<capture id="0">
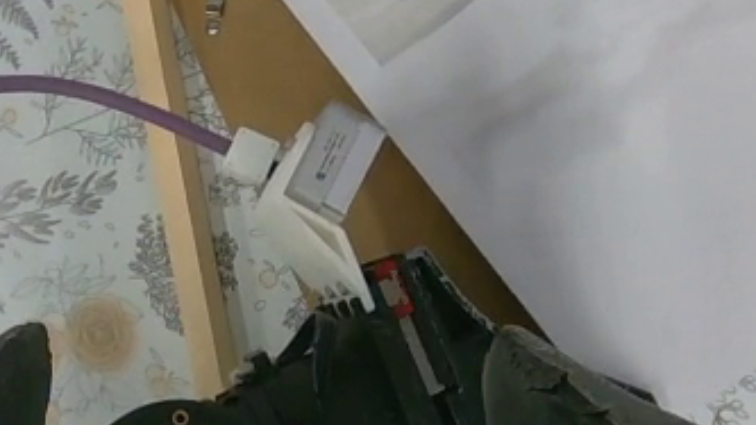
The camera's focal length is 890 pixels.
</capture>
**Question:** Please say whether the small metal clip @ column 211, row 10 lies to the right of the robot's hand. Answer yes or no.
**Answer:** no

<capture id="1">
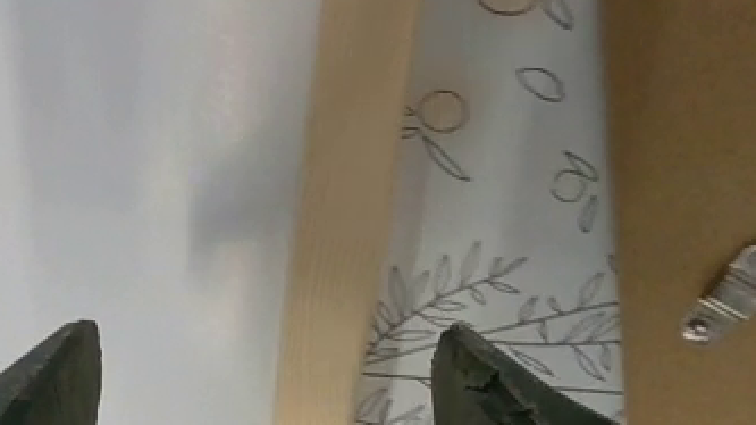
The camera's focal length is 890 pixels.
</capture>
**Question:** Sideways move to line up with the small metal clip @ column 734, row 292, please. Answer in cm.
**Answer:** right by 9 cm

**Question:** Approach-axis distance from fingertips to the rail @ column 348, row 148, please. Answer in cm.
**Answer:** 4 cm

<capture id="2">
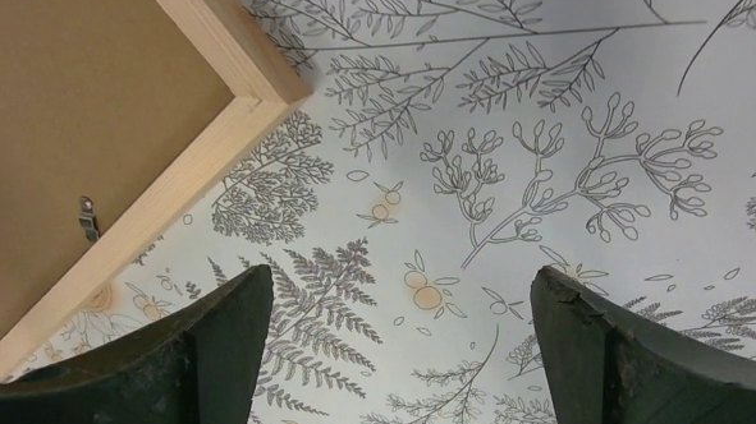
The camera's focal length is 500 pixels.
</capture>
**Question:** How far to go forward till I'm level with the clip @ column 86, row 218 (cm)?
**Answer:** 7 cm

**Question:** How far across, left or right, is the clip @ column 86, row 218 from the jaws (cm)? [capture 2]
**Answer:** left by 15 cm

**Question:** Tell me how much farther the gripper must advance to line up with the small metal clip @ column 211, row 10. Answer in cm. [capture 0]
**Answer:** 28 cm

